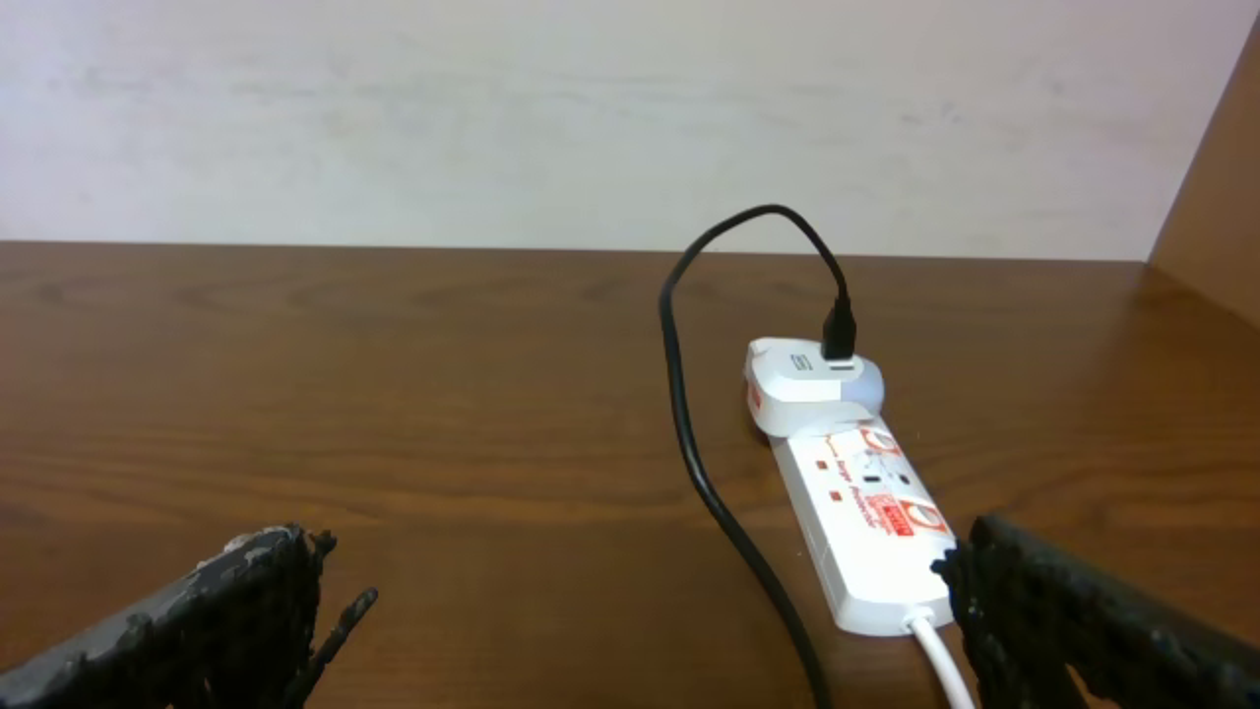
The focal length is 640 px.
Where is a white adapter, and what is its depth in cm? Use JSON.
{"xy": [869, 515], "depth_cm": 29.1}
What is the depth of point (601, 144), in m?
0.567
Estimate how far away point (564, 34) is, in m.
0.518
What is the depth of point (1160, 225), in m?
0.624
